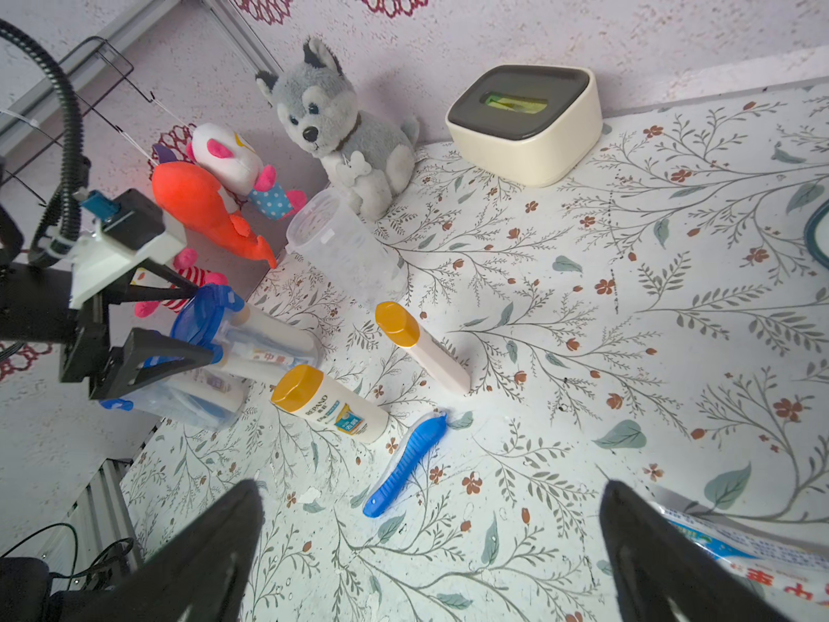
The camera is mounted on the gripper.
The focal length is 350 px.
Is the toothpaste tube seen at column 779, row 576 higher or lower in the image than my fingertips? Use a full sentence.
The toothpaste tube seen at column 779, row 576 is lower in the image.

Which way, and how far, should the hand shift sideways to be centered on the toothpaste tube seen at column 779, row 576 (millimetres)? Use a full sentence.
Seen from the wrist camera, the toothpaste tube seen at column 779, row 576 is offset from the fingertips by 183 mm right.

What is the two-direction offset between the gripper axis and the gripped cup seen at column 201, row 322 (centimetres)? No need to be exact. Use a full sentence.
To line the gripper up with the gripped cup seen at column 201, row 322 in its own frame, it should move 24 cm left and 8 cm down.

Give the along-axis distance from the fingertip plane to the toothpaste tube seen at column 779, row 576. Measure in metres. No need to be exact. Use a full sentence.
The approach depth from the fingertips to the toothpaste tube seen at column 779, row 576 is about 0.04 m.

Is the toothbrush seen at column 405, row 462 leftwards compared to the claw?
yes

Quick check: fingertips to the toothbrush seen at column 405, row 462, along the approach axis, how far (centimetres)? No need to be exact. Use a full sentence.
Along the gripper's pointing direction, the toothbrush seen at column 405, row 462 lies ahead of the fingertips by 16 cm.

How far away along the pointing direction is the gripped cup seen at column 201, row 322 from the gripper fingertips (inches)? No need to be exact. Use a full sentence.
Only counting the approach direction, the gripped cup seen at column 201, row 322 is forward of the fingertip plane by 10 in.

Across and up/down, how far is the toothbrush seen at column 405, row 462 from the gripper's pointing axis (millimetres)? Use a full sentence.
Aligning the claw with the toothbrush seen at column 405, row 462 in gripper coordinates takes 25 mm left and 175 mm down.

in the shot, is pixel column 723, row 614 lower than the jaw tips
Yes.

